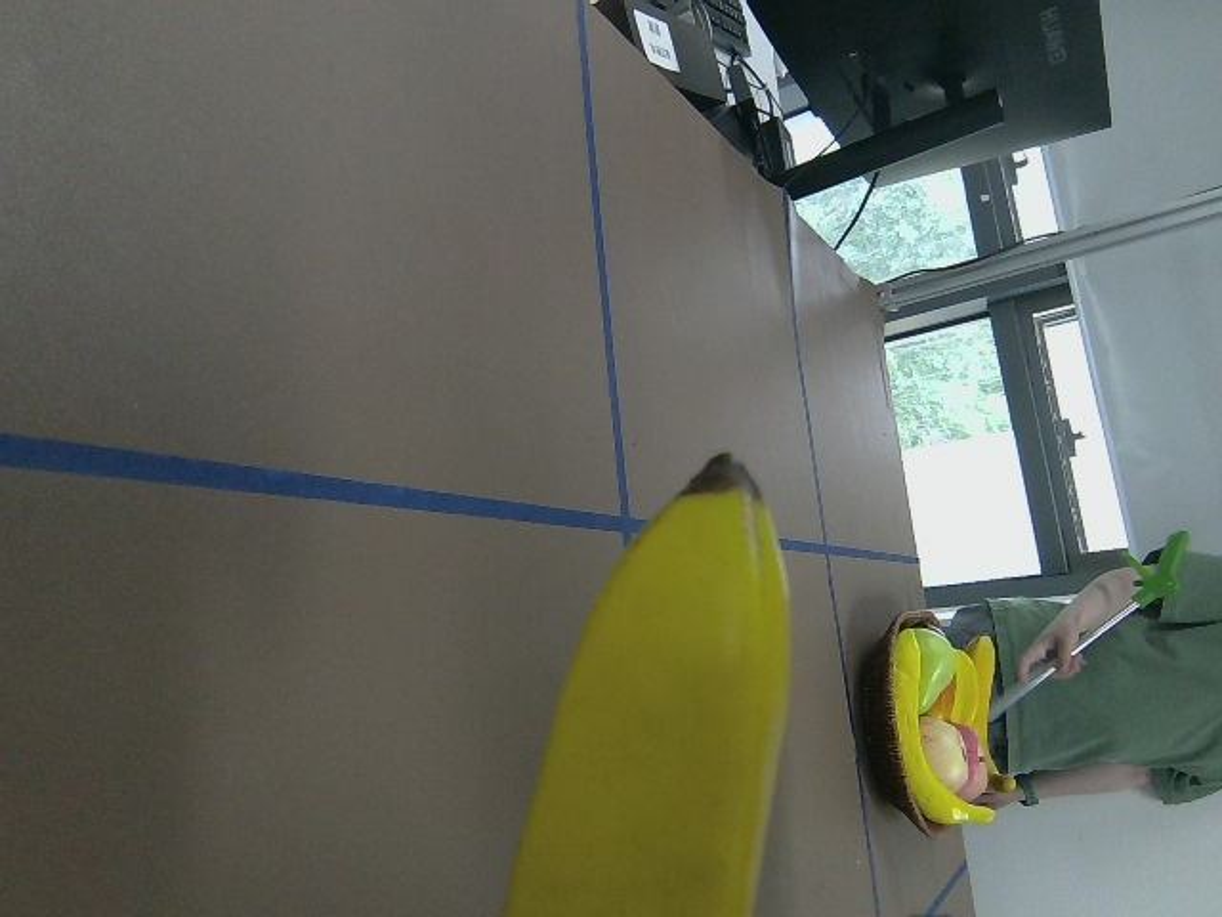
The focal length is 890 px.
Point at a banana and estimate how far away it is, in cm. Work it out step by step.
Location: (646, 820)
Endpoints: (568, 677), (784, 715)
Apparent size = √((784 - 568)² + (715 - 677)²) = 219 px
True size ≈ 3.3 cm
Depth = focal length · true size / apparent size = 890 · 3.3 / 219 = 13.4 cm
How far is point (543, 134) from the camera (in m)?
0.572
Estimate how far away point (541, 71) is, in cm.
58.4
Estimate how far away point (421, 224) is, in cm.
45.1
